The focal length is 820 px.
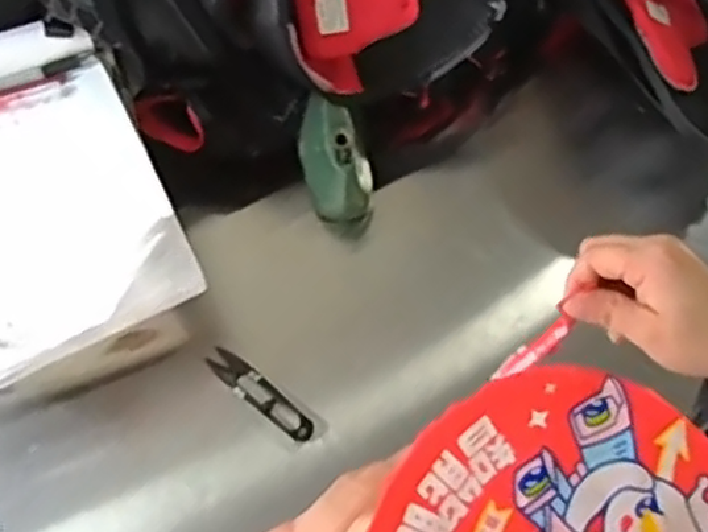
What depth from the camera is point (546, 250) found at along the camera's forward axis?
2.342 feet

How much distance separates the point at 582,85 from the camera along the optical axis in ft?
2.721

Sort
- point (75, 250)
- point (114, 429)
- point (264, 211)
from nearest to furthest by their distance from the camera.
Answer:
point (75, 250), point (114, 429), point (264, 211)

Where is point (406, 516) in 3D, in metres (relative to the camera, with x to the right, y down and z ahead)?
(0.012, 0.048, 0.173)

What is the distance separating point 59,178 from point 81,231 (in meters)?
0.052

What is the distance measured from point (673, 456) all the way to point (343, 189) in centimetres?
53.8

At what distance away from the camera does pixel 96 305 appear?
1.996 feet

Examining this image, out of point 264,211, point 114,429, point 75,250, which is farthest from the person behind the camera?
point 264,211

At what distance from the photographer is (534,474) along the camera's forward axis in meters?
0.176

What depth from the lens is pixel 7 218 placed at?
0.652m

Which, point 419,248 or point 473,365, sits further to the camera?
point 419,248

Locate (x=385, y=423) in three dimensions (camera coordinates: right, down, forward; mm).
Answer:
(28, 117, 666)

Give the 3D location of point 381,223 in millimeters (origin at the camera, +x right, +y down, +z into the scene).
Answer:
(28, -40, 768)

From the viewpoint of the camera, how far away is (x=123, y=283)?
611 mm

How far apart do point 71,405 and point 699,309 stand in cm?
49.9

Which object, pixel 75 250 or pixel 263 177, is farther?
pixel 263 177

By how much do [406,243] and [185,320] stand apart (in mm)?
198

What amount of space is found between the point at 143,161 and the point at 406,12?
24.5 cm

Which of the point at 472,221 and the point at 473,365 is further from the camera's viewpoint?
the point at 472,221

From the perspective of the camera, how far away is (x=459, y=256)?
0.746 m

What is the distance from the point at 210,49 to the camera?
2.236 feet

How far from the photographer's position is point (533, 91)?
84.7 cm
